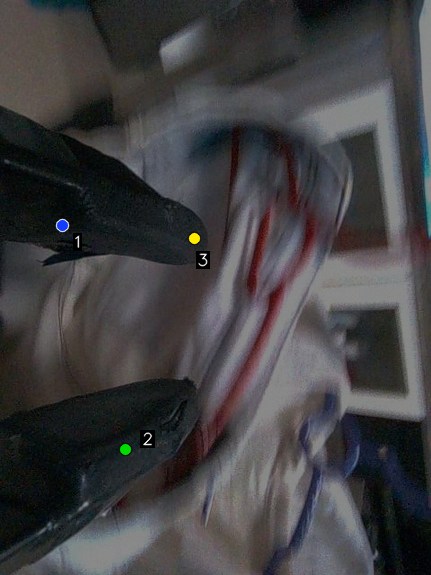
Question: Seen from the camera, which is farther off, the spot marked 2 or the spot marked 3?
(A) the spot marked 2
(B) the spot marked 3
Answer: (B) the spot marked 3

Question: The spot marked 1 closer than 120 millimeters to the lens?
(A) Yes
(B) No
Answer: (A) Yes

